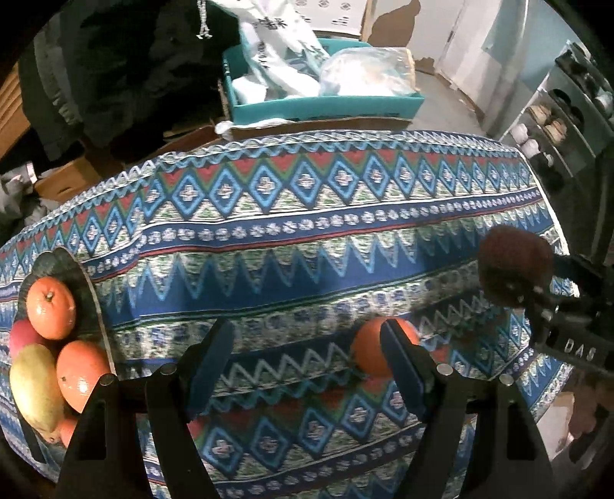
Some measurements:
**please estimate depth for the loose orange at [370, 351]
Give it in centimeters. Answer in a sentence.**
The loose orange at [370, 351] appears at a camera distance of 14.0 centimeters.

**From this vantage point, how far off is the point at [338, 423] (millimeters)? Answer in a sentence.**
The point at [338, 423] sits 148 millimeters from the camera.

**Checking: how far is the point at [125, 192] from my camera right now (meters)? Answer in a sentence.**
The point at [125, 192] sits 0.190 meters from the camera.

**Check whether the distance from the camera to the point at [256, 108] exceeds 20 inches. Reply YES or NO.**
NO

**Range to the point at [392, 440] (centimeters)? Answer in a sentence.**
Seen from the camera, the point at [392, 440] lies at a depth of 14.3 centimeters.

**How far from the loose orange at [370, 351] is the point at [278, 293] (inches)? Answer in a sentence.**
The point at [278, 293] and the loose orange at [370, 351] are 3.2 inches apart.

